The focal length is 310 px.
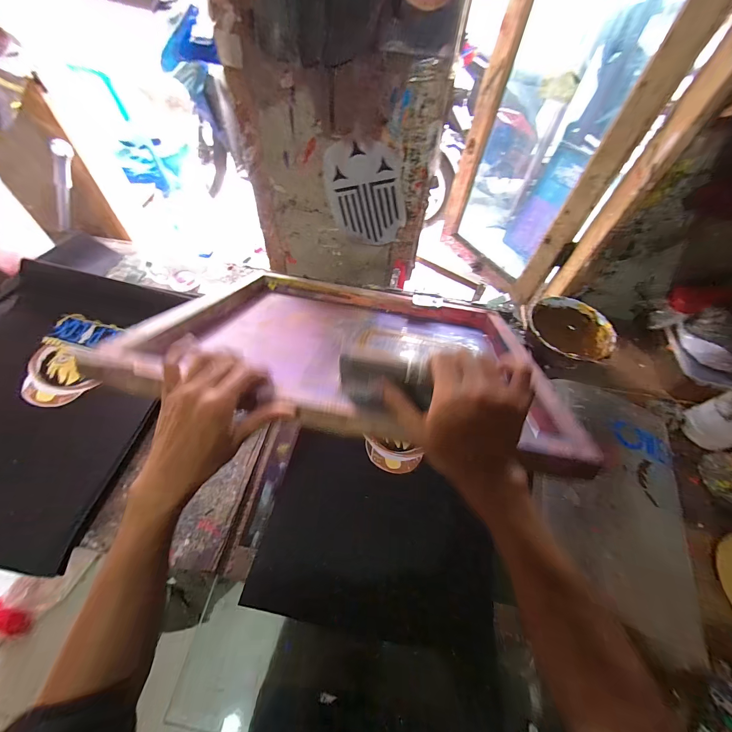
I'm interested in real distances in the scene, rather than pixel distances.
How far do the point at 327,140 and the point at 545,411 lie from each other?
0.616 m

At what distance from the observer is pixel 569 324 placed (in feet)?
2.276

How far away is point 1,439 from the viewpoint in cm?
59.2

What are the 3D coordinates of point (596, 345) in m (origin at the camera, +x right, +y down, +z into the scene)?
(0.481, -0.042, 0.656)

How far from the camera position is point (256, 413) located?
1.021ft

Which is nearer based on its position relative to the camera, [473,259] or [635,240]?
[635,240]

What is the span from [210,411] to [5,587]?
1.193 meters

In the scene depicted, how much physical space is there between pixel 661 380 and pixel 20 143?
4.646 ft

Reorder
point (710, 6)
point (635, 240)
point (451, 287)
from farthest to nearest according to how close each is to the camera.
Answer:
point (451, 287) → point (635, 240) → point (710, 6)

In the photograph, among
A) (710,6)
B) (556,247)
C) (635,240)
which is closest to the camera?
(710,6)

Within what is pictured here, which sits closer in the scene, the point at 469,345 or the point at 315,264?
the point at 469,345

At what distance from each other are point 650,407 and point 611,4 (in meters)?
2.050

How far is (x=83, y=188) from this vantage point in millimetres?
748

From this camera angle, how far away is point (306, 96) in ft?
1.831

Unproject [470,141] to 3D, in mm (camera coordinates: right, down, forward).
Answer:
(292, -625, 874)

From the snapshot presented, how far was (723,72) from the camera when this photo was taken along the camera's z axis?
0.460 meters

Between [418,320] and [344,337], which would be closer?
[344,337]

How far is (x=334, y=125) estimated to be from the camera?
0.587 m

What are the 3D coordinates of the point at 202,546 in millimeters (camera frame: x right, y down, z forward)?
(-245, 270, 471)

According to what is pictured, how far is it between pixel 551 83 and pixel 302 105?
6.004ft

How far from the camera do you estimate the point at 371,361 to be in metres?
0.299

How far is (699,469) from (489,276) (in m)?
0.692

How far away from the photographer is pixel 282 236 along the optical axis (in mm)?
798
